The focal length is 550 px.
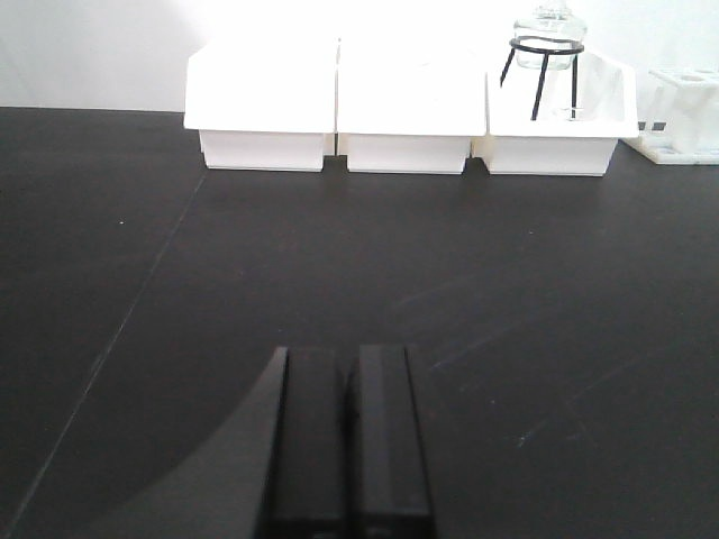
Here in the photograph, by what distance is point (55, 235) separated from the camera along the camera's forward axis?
1.557 feet

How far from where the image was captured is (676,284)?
0.43 metres

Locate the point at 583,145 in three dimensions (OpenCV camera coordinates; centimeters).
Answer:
(25.4, -10.7, 59.8)

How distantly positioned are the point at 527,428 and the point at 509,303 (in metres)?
0.12

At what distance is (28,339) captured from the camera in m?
0.36

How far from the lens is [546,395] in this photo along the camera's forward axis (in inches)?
12.93

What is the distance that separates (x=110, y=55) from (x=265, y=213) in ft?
1.32

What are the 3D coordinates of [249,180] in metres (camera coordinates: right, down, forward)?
(-0.103, -0.068, 0.589)

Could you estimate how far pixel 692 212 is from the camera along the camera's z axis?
54.7 cm

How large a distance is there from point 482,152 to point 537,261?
210 mm

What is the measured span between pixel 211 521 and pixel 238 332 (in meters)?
0.31

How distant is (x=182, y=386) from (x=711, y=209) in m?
0.53

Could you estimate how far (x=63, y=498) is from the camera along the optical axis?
0.26 meters

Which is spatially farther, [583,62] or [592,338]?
[583,62]

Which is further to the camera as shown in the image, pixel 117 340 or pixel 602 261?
pixel 602 261

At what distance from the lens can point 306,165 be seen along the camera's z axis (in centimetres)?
61.1

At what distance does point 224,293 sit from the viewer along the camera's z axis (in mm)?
409

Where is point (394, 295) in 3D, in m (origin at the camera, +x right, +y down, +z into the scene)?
(0.036, 0.039, 0.412)

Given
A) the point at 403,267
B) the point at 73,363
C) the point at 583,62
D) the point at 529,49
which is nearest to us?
the point at 73,363

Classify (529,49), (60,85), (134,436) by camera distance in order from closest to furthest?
(134,436) → (529,49) → (60,85)

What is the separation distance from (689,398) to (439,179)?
1.104 ft

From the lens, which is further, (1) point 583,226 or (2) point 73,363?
(1) point 583,226

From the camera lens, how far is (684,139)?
26.53 inches
